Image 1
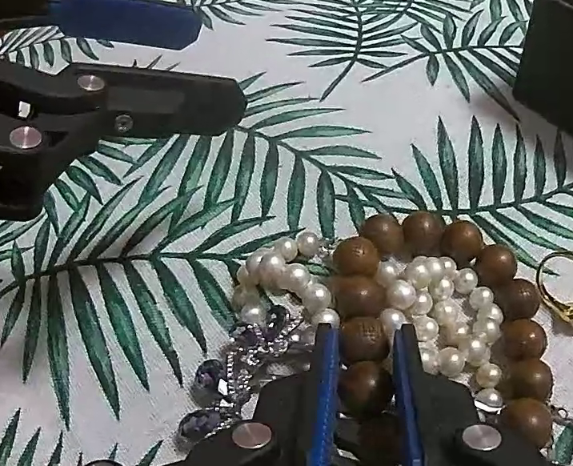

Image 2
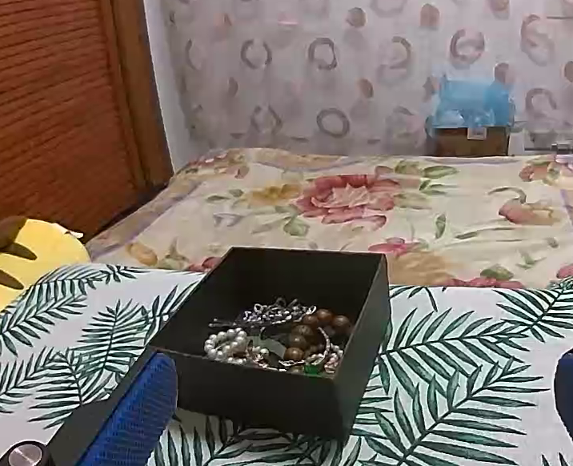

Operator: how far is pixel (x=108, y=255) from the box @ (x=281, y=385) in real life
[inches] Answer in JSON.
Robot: {"result_in": 33.7}
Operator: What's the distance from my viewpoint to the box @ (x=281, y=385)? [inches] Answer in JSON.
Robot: {"result_in": 10.4}
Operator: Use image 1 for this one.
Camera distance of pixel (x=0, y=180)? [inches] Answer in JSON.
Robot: {"result_in": 3.6}
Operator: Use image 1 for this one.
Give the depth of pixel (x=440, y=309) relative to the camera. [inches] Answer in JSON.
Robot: {"result_in": 5.2}
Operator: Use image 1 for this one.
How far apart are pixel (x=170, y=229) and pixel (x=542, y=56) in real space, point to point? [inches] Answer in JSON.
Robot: {"result_in": 6.4}
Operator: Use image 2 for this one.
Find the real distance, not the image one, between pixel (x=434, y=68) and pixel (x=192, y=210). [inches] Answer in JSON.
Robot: {"result_in": 51.3}
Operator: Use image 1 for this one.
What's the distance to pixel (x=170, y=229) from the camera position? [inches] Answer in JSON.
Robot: {"result_in": 6.9}
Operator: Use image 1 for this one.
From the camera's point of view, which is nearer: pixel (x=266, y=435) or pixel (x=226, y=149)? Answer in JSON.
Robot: {"result": "pixel (x=266, y=435)"}
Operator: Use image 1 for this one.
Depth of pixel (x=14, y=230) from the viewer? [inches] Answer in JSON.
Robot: {"result_in": 7.2}
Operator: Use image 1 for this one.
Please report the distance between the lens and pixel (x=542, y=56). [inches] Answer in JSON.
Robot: {"result_in": 6.8}
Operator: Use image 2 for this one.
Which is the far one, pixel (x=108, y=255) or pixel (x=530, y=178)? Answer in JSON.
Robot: {"result": "pixel (x=530, y=178)"}
